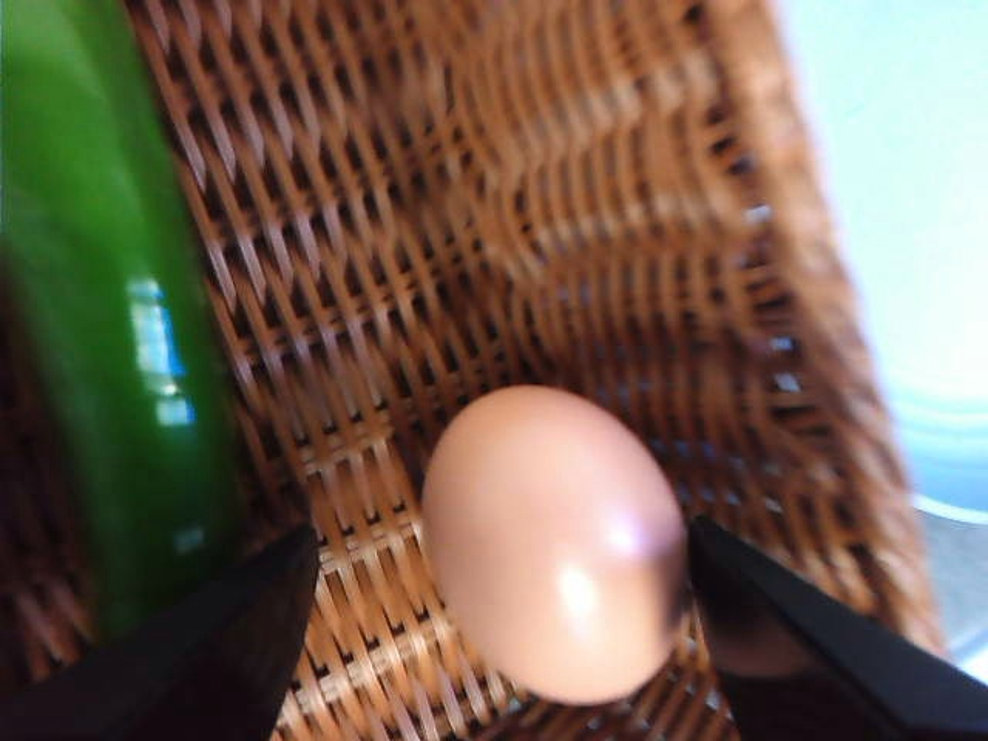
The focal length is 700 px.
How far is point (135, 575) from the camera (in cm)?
9.9
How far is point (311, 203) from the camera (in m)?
0.13
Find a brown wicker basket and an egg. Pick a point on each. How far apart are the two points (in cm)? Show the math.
Brown wicker basket: at (454, 201), depth: about 13.9 cm
Egg: at (553, 533), depth: about 10.9 cm
Offset across the image: about 6.2 cm
Depth offset = 13.9 - 10.9 = 3.0 cm
Total distance = sqrt(offset across the image^2 + depth offset^2) = sqrt(6.2^2 + 3.0^2) = 6.9 cm
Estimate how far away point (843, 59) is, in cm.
17.7
